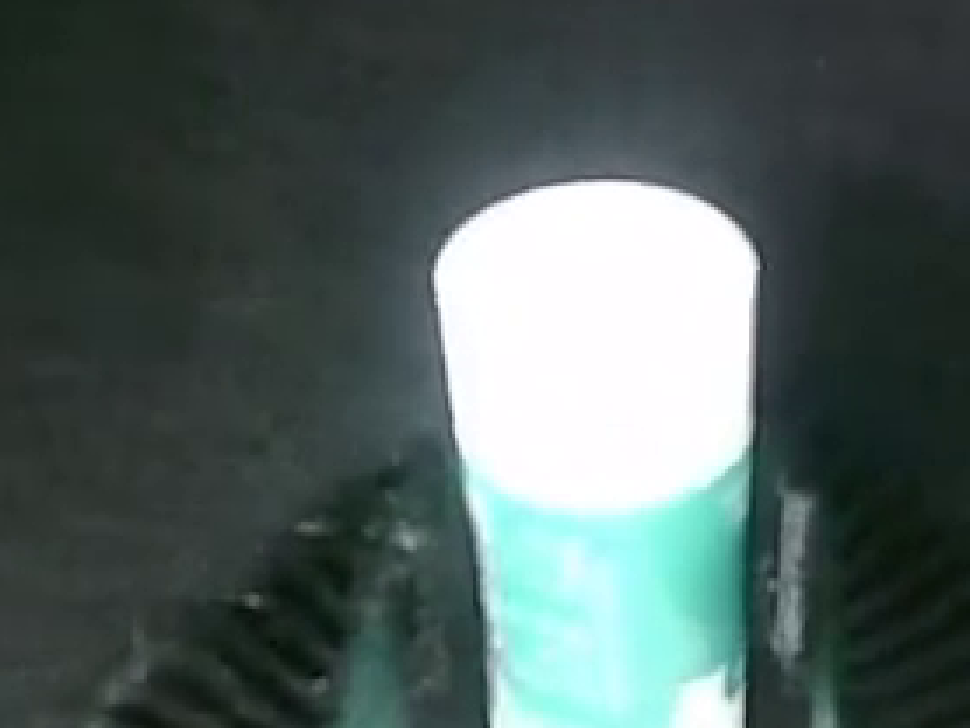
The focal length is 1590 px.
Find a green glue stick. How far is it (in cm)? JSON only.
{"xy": [597, 299], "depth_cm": 10.4}
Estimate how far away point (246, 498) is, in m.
0.133
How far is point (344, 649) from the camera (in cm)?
10.3
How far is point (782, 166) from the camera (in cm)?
11.2
